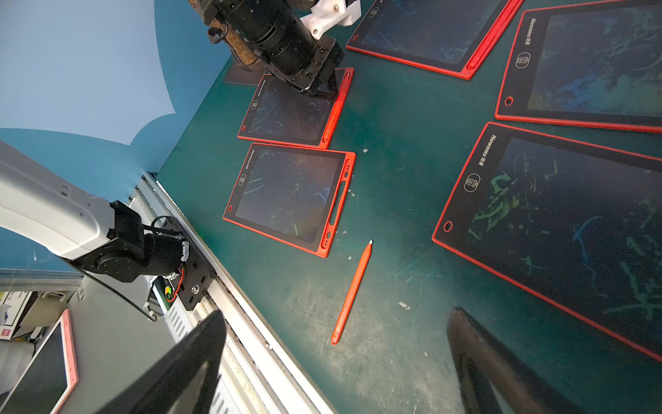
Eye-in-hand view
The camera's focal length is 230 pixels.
In the approach direction, what's the distance between the fingertips and the writing tablet? No need to be exact. Answer: 16 in
Say the move that gets the fingers lined up with the writing tablet. No need to be exact. Answer: 3 in left, 1 in up
